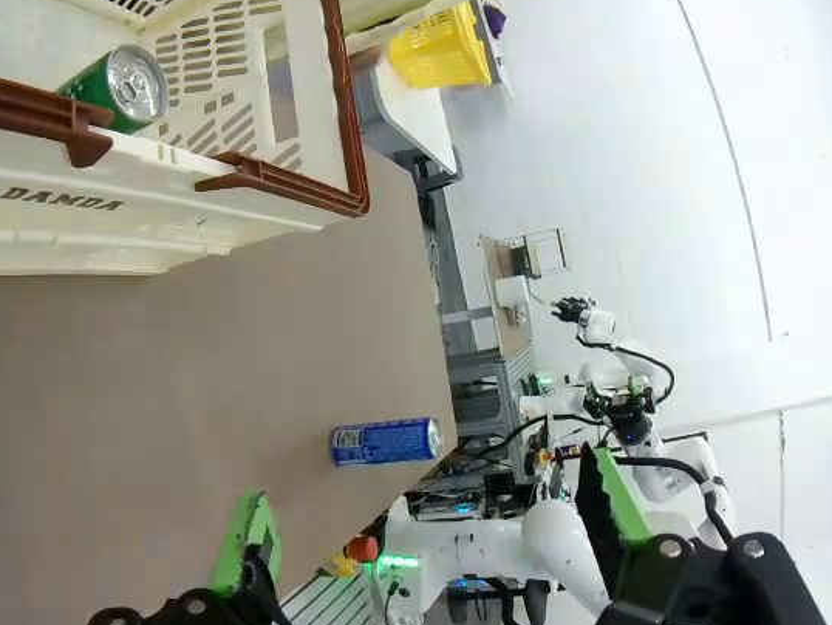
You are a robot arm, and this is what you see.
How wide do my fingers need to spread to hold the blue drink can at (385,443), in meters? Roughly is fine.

Best guess: 0.05 meters.

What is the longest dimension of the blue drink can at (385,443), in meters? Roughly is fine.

It's about 0.14 meters long.

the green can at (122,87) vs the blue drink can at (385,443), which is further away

It would be the blue drink can.

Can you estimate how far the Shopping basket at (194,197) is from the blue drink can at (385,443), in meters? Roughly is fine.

Close to 0.45 meters.

